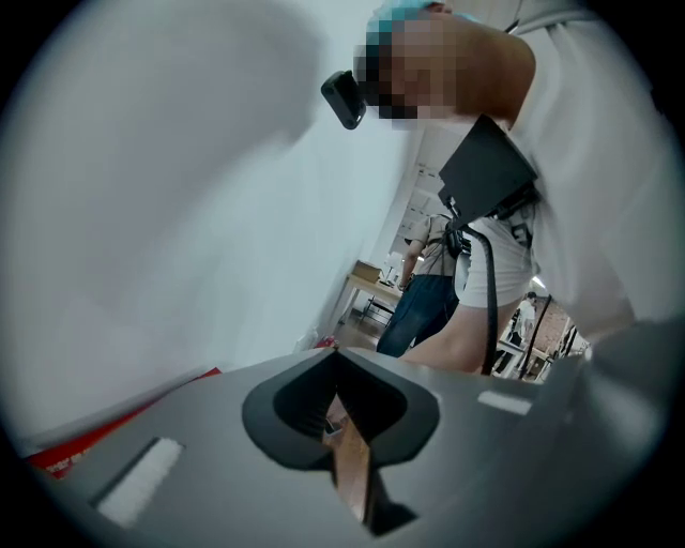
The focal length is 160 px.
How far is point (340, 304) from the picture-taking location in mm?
1286

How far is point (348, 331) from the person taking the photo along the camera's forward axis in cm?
202.9

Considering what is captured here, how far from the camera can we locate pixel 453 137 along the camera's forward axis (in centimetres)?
144.2
